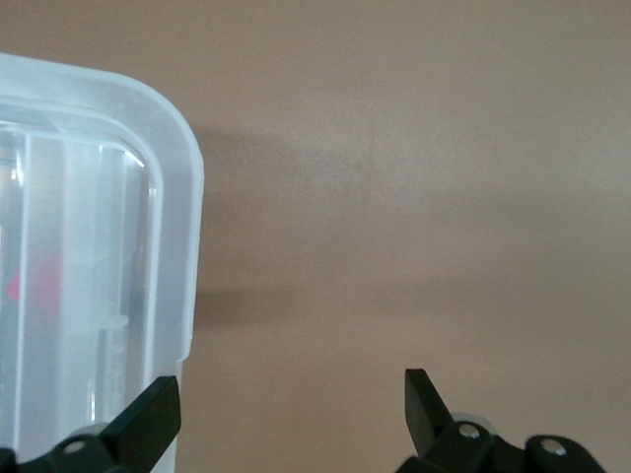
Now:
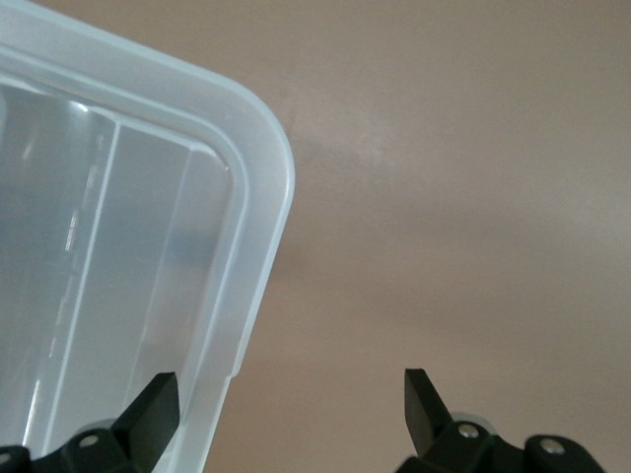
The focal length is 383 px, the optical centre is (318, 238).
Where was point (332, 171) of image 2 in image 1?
[421, 172]
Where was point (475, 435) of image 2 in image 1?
on the gripper
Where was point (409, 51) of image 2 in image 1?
[465, 50]
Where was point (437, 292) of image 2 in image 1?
[536, 263]
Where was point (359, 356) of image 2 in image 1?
[478, 339]
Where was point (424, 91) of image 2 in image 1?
[485, 81]
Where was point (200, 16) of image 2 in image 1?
[287, 64]
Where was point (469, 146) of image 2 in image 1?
[536, 121]
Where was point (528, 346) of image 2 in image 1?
out of view
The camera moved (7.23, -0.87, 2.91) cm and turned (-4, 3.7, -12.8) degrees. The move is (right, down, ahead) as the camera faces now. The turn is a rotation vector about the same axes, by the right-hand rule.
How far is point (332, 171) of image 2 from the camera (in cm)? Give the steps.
Same point in image 1: (421, 172)
Lens distortion: small
With the camera's turn undone = (421, 172) rotated by (4, -3.7, 12.8) degrees = (411, 167)
Disparity in x = 411 - 332 = 79 px
Pixels from centre = 411 - 318 = 93 px
Depth = (focal length * move right - pixels from centre * move ahead) / disparity = (383 * 7.23 - 93 * 2.91) / 79 = (2769.09 - 270.63) / 79 = 2498.46 / 79 = 31.6 cm
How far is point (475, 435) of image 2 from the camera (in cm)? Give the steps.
Same point in image 1: it moves with the camera, so can't triangulate
Depth ~ 10.2 cm
